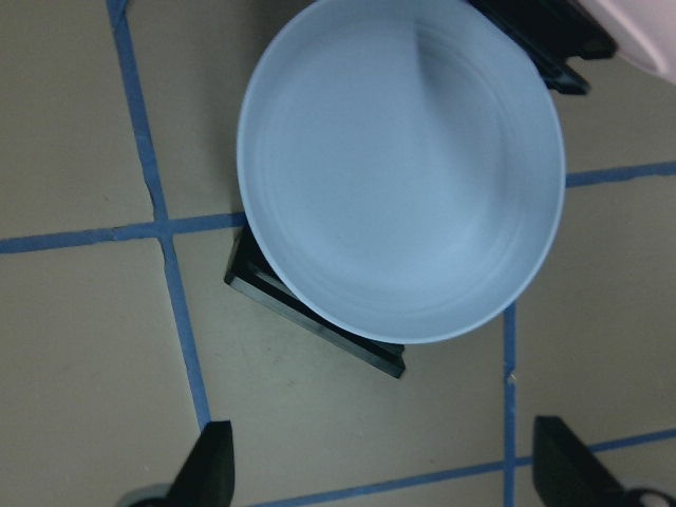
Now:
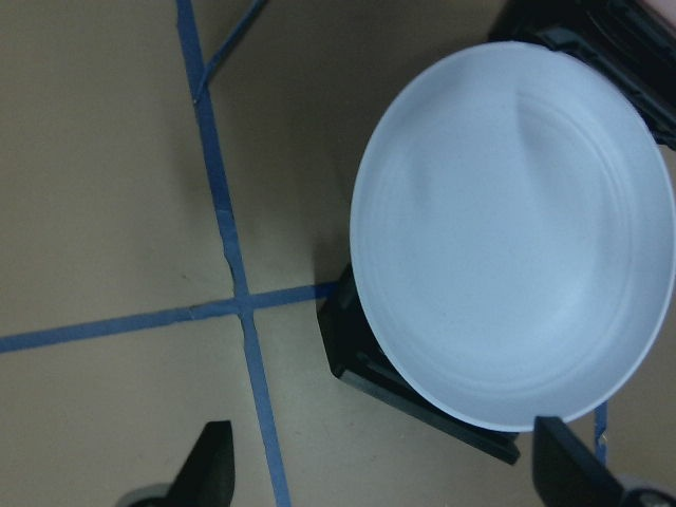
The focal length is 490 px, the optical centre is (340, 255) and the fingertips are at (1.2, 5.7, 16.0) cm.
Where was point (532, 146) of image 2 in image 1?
[432, 84]
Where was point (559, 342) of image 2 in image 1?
[452, 270]
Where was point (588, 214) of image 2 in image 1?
[486, 154]
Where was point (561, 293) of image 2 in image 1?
[457, 225]
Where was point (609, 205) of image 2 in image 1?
[506, 146]
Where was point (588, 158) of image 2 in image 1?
[487, 101]
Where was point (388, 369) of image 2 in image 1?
[281, 283]
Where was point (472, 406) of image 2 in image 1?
[362, 321]
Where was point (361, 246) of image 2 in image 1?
[252, 165]
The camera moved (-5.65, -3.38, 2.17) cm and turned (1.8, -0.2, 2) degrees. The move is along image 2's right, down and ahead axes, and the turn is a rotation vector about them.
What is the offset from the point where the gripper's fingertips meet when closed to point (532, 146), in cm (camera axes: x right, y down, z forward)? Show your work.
In image 1: (432, 84)
Lens distortion: small
With the camera's turn undone = (432, 84) rotated by (-1.8, 0.2, -2) degrees = (427, 98)
Parallax in x = 427 - 532 = -105 px
Pixels from centre = 427 - 340 = 87 px
Depth = (focal length × move right - pixels from centre × move ahead) / parallax = (490 × (-5.65) - 87 × 2.17) / (-105) = (-2768.5 - 188.79) / (-105) = -2957.29 / (-105) = 28.2 cm
Right of the camera = (x - centre x) × depth / focal length = (532 - 340) × 28.2 / 490 = 11.0 cm
Down from the camera = (y - centre y) × depth / focal length = (146 - 255) × 28.2 / 490 = -6.3 cm
From the fingertips = (right, down, depth) - fingertips = (11.0, -6.3, 28.2) - (1.2, 5.7, 16.0) = (9.8, -12.0, 12.2) cm
Between the fingers? no
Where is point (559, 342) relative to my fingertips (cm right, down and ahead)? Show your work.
In image 1: (452, 270)
Lens distortion: small
With the camera's turn undone = (452, 270) rotated by (-1.8, 0.2, -2) degrees = (455, 281)
Parallax in x = 455 - 559 = -104 px
Pixels from centre = 455 - 340 = 115 px
Depth = (focal length × move right - pixels from centre × move ahead) / parallax = (490 × (-5.65) - 115 × 2.17) / (-104) = (-2768.5 - 249.55) / (-104) = -3018.05 / (-104) = 29.0 cm
Right of the camera = (x - centre x) × depth / focal length = (559 - 340) × 29.0 / 490 = 13.0 cm
Down from the camera = (y - centre y) × depth / focal length = (342 - 255) × 29.0 / 490 = 5.1 cm
From the fingertips = (right, down, depth) - fingertips = (13.0, 5.1, 29.0) - (1.2, 5.7, 16.0) = (11.8, -0.6, 13.0) cm
Between the fingers? no
